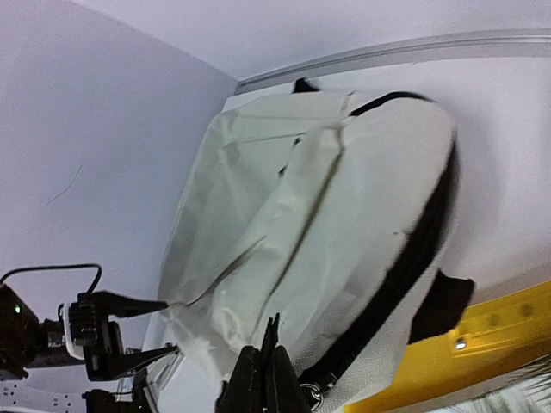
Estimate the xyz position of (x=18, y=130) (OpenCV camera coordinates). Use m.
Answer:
(-0.517, -0.158, 0.445)

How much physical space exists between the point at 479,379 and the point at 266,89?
521 mm

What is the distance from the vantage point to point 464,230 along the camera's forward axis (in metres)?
0.195

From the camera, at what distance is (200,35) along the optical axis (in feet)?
1.651

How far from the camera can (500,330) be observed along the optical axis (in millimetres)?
140

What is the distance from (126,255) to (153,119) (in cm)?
31.7

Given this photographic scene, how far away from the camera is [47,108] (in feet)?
1.551

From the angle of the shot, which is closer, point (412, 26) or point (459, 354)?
point (459, 354)

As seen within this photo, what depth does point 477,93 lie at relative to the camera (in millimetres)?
207

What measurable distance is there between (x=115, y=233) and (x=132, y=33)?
451 millimetres

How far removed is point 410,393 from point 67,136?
2.249ft

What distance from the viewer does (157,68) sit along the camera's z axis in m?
0.583

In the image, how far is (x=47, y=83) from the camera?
460 mm

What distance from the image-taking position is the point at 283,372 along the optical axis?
0.074 m

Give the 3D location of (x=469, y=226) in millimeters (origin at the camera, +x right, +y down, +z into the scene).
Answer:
(154, 15, 192)

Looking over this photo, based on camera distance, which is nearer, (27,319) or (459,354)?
(459,354)

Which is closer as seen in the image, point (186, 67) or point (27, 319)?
point (27, 319)

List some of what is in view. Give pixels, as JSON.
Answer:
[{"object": "black strap", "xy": [430, 224]}]
